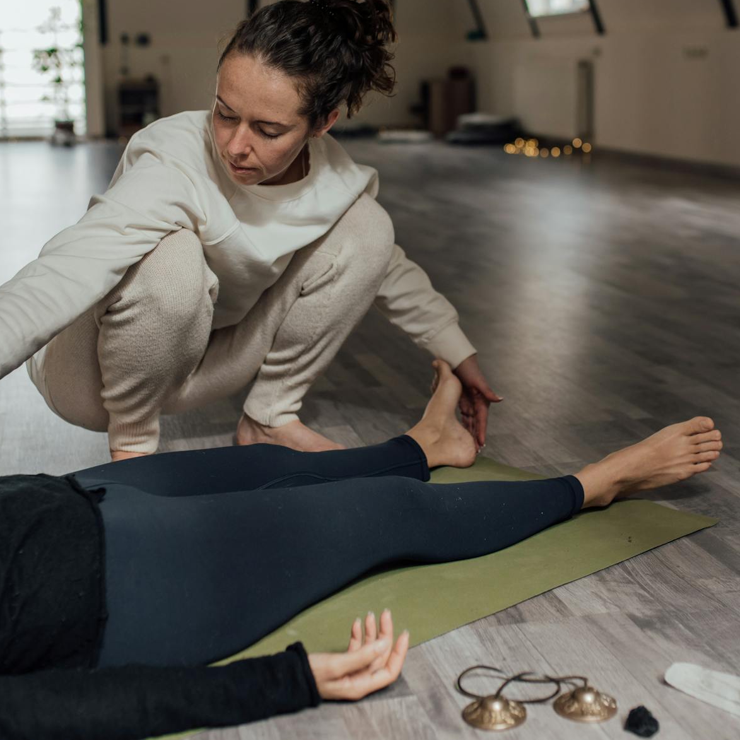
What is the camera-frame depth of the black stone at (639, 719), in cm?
112.1
